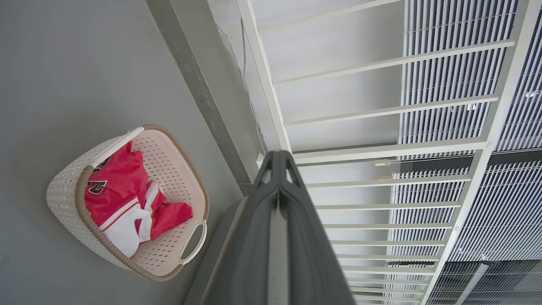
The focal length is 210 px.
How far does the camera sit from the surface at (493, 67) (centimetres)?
63.4

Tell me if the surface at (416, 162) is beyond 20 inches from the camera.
yep

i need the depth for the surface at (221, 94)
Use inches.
30.8

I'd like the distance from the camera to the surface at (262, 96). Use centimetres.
106.6

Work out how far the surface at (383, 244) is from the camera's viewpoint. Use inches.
48.8

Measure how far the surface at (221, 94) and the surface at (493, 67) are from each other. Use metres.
0.937

